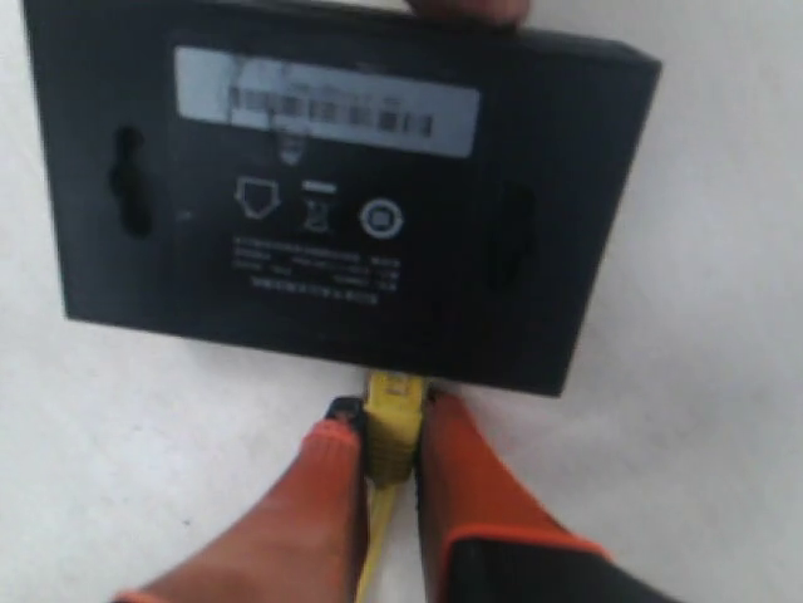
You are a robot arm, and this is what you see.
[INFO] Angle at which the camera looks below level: 74 deg
